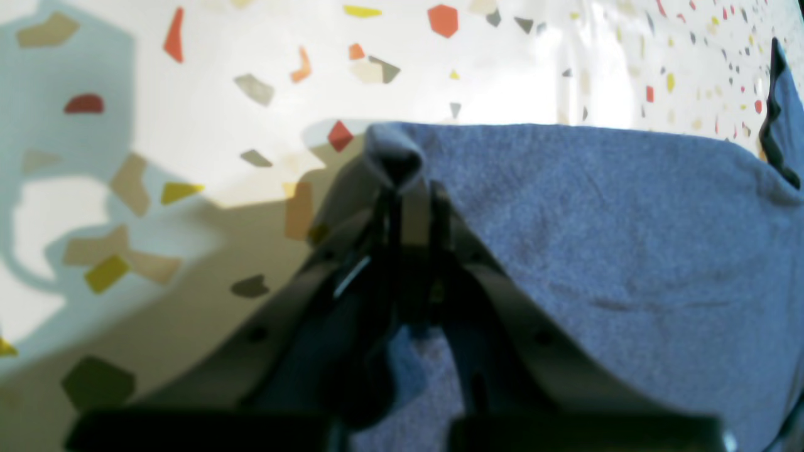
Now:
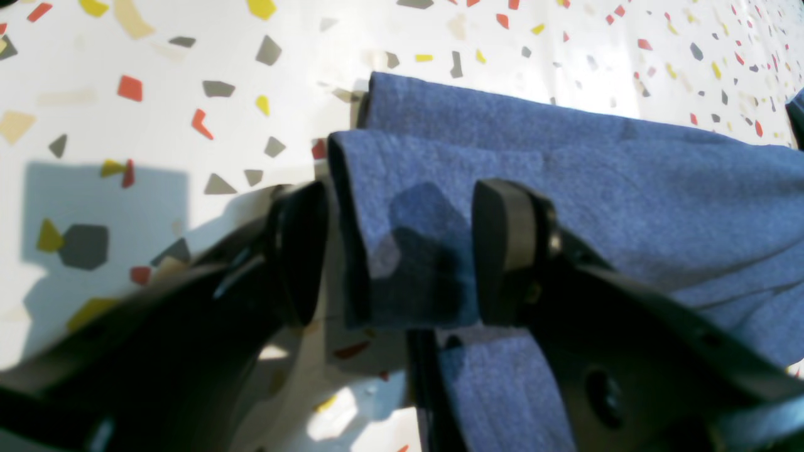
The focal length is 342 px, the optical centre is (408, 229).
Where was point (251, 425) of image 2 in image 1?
out of view
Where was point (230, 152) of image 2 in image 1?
out of view
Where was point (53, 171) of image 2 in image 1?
out of view
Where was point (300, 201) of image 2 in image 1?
on the gripper
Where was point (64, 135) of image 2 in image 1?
out of view
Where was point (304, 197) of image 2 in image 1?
on the gripper
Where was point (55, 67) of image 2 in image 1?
out of view
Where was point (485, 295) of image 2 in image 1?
on the gripper
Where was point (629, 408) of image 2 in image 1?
on the gripper
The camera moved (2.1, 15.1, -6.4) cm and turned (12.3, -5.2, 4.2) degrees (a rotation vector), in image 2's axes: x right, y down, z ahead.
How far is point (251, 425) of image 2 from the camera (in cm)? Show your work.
Match in image 1: out of view, so can't triangulate
Estimated depth ≈ 11.4 cm
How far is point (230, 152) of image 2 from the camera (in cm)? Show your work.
Match in image 1: out of view, so can't triangulate
Estimated depth ≈ 12.6 cm
